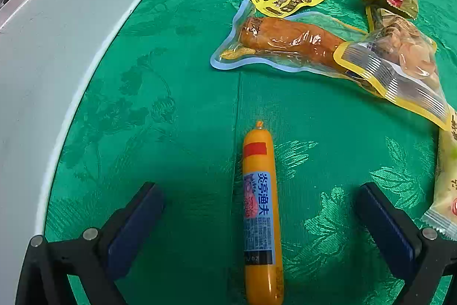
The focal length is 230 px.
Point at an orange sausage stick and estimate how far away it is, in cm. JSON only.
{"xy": [262, 251], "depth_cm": 8.3}
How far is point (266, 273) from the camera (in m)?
0.08
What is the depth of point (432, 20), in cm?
23.2
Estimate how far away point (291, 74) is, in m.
0.16
